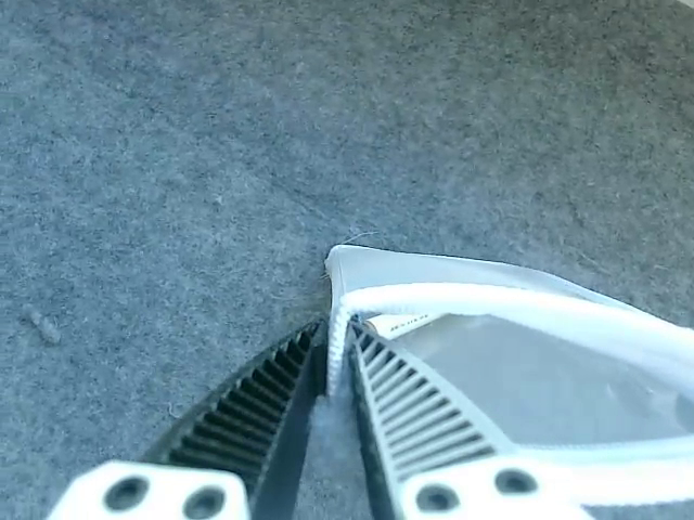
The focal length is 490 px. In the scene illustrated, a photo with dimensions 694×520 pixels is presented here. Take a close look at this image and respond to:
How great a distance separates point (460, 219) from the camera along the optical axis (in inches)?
13.14

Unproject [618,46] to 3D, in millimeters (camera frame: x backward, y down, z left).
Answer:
(-384, -169, -211)

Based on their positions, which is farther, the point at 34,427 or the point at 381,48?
the point at 381,48

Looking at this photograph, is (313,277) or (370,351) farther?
(313,277)

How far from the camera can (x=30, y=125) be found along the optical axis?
0.318 meters

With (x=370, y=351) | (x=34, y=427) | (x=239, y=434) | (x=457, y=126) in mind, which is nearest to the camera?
(x=239, y=434)

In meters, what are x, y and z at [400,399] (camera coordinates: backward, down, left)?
(-0.103, 0.029, -0.011)

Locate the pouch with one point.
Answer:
(531,368)

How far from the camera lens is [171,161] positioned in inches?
12.70

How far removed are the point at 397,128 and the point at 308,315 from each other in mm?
147

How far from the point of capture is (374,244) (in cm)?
32.3

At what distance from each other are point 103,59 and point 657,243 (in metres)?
0.404

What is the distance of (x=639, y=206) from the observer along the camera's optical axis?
35.1 cm

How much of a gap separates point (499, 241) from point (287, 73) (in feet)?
0.620

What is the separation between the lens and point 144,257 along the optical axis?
0.305 metres

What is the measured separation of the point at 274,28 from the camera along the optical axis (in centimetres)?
35.5

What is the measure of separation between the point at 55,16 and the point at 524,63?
13.28 inches

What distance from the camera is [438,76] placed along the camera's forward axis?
1.180 feet
